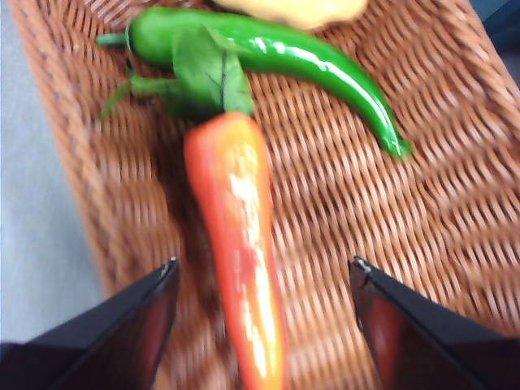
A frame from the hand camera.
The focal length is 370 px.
the carrot located at column 236, row 236 lateral position vs fingertips	Left: 14 mm.
the carrot located at column 236, row 236 depth along approach from the fingertips	36 mm.
